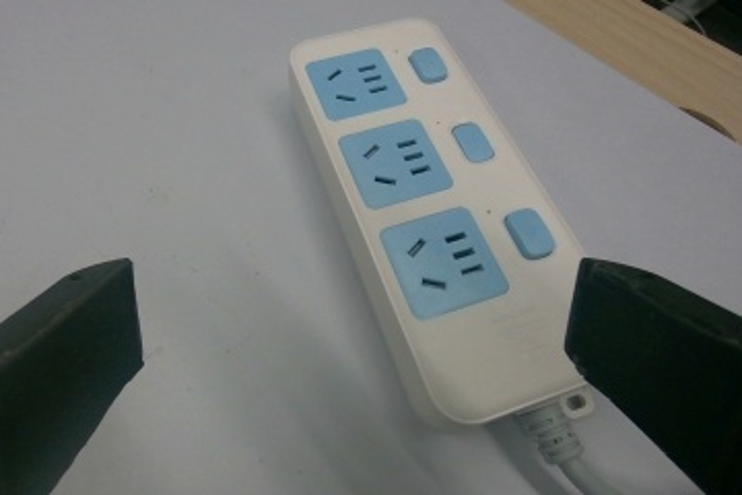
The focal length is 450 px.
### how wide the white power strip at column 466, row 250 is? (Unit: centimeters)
7.2

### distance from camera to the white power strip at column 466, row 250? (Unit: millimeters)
152

